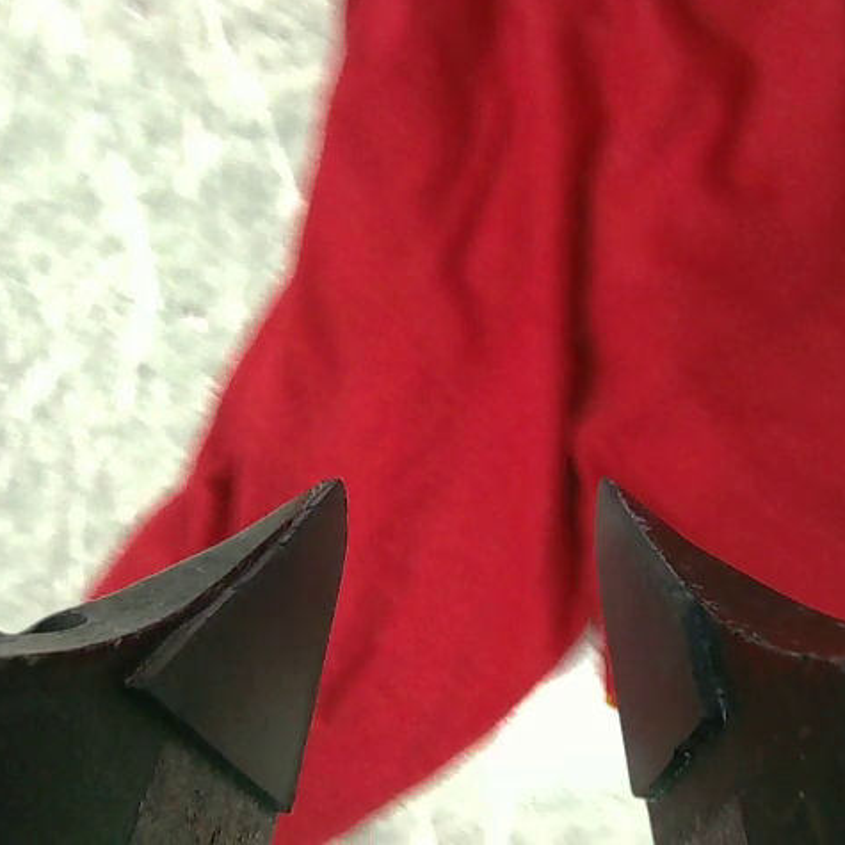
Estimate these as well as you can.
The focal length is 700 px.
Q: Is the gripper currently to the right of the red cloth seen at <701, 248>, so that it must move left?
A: No.
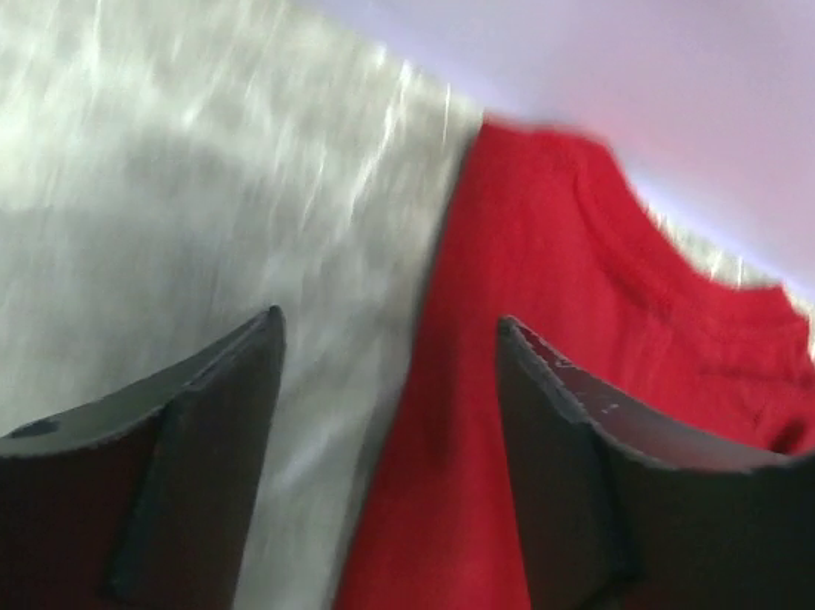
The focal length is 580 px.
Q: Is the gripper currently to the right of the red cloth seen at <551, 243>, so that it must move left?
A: No.
